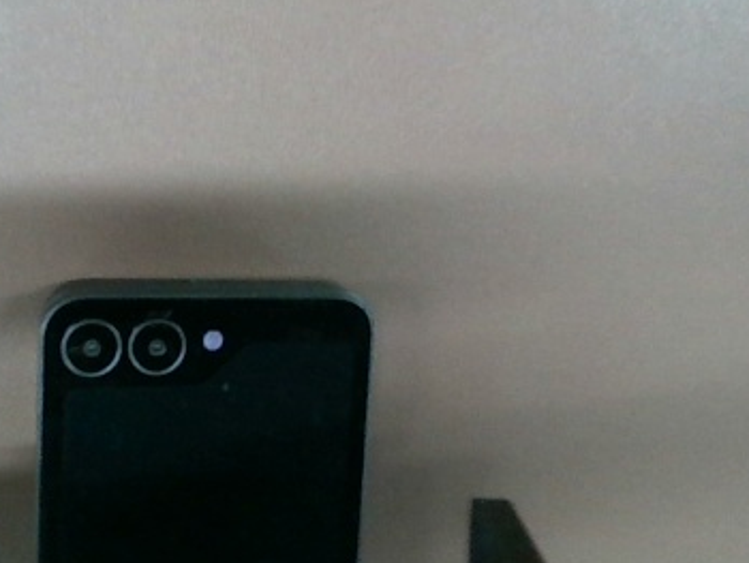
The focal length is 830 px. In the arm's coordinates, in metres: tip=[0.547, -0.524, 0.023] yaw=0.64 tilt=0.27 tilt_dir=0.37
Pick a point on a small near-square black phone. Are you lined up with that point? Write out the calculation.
Small near-square black phone: pixel (202, 484)
Where the gripper would land: (222, 497)
Offset right in the image: about -0.004 m
Offset up in the image: about 0.004 m
Image right, in the arm's axes = (cos(yaw), sin(yaw)) = (cos(0.64), sin(0.64)) = (0.802, 0.597)
Image up, in the arm's axes = (-sin(yaw), cos(yaw)) = (-0.597, 0.802)
Move = offset right * image right + offset up * image up = -0.004 * (0.802, 0.597) + 0.004 * (-0.597, 0.802) = (-0.006, 0.001) m
New position = tip + move = (0.547, -0.524) + (-0.006, 0.001) = (0.541, -0.523) m
Length of the move = sqrt((-0.006)^2 + 0.001^2) = 0.006 m
Lined up (within 0.02 m)? 0.006 < 0.02, so yes
